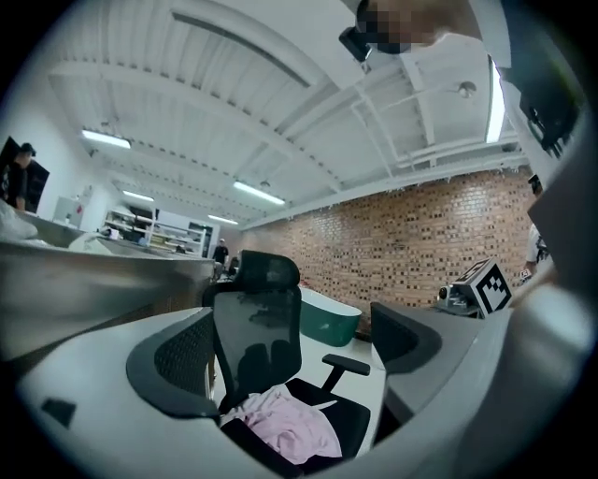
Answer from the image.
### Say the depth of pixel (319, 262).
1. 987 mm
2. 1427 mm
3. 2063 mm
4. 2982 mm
4

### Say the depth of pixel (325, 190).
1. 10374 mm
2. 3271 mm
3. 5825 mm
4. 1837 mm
2

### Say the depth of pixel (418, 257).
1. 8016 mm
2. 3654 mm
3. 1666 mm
3

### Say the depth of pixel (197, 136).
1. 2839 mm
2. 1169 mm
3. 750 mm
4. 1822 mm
4

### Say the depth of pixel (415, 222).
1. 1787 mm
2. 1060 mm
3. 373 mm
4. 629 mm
1

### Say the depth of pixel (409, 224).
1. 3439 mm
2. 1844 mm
2

